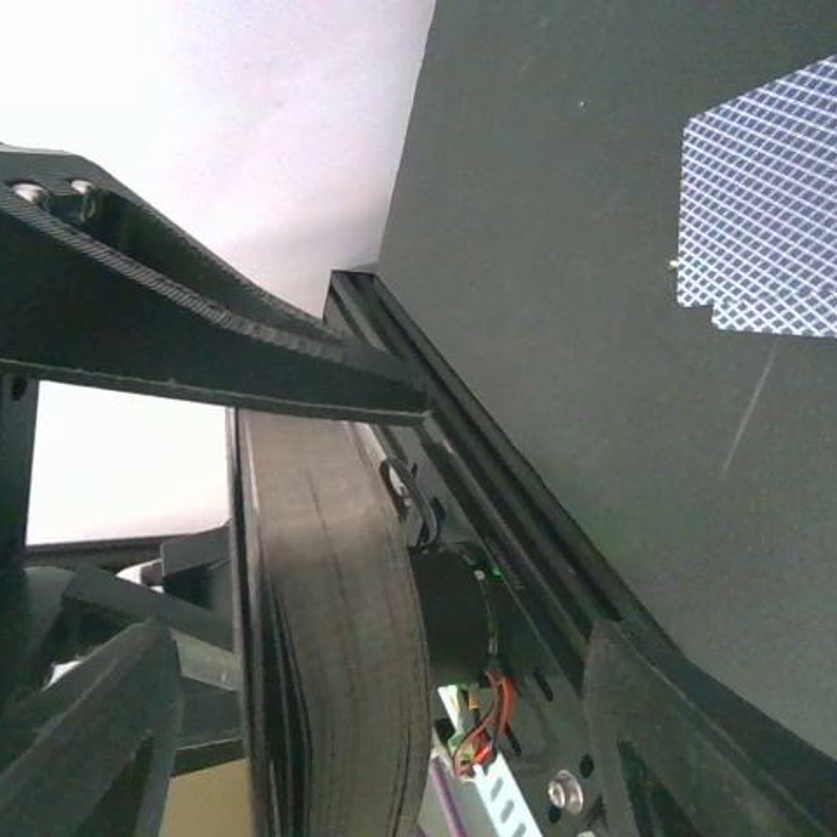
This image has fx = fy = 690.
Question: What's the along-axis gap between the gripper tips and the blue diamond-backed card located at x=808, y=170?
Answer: 0.129 metres.

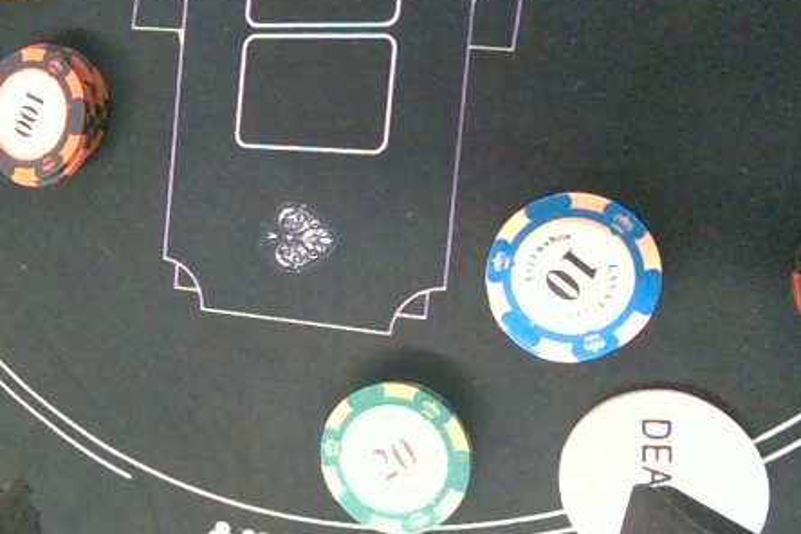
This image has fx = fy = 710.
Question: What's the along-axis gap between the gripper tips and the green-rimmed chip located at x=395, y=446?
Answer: 0.075 metres.

